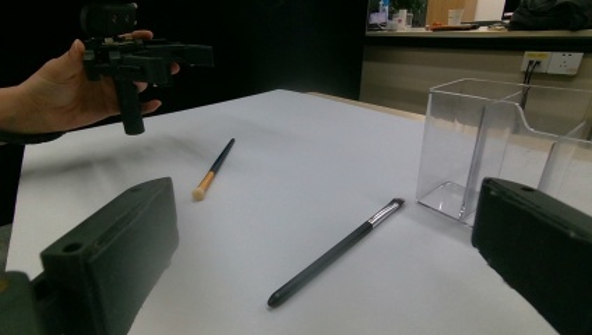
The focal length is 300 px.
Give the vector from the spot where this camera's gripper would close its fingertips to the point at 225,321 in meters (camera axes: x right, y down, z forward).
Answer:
(-0.049, 0.082, 0.061)

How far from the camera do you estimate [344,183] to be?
30.9cm

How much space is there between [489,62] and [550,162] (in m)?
1.419

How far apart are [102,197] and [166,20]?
3.864 ft

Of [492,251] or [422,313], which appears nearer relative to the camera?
[492,251]

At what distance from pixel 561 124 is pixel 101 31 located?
0.431 m

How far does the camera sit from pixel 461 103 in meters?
0.211

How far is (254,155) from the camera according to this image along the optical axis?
38.6 centimetres

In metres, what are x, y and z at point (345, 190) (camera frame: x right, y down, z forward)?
(0.049, 0.023, 0.295)

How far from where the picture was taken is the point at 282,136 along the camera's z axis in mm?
442

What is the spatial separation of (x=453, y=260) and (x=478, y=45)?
1.462 metres

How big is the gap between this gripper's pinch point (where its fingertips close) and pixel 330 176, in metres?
0.212

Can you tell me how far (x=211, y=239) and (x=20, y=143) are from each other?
10.58 inches

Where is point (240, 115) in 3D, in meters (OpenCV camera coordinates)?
(-0.099, -0.094, 0.554)

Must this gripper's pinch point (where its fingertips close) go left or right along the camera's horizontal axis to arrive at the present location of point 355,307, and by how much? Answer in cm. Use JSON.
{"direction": "right", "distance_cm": 2.6}

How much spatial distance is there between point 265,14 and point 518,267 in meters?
1.663

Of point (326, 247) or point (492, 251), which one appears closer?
point (492, 251)

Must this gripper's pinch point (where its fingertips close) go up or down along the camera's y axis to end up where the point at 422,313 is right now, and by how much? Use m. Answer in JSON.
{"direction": "down", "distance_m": 0.076}

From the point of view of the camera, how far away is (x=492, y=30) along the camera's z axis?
130.4cm

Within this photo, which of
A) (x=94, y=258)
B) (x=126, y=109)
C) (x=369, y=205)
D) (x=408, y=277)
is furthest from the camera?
(x=126, y=109)

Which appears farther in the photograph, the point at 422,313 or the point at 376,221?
the point at 376,221

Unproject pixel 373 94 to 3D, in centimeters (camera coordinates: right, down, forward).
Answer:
(47.6, -44.2, 184.9)

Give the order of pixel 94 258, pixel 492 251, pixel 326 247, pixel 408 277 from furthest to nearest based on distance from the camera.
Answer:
pixel 326 247, pixel 408 277, pixel 492 251, pixel 94 258

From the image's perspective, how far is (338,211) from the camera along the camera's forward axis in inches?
10.38

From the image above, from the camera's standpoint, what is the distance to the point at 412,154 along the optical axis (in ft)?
1.183

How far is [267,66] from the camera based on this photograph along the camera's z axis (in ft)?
5.258

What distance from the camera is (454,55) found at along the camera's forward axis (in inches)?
56.22
